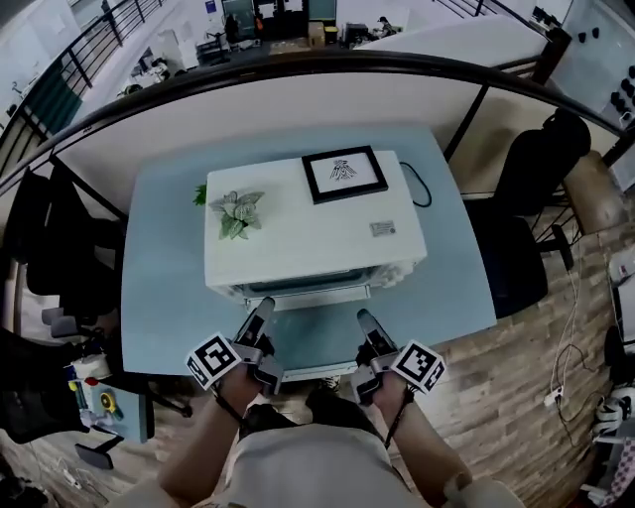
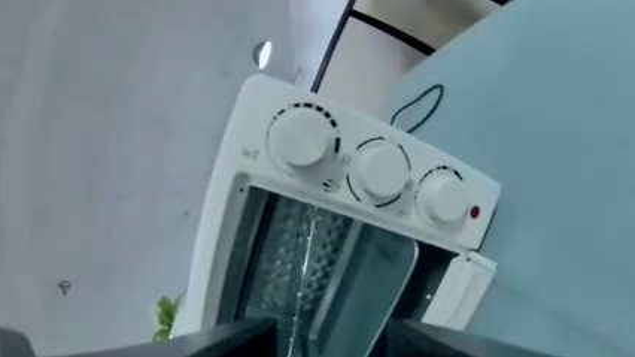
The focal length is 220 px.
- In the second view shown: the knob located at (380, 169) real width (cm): 4.3
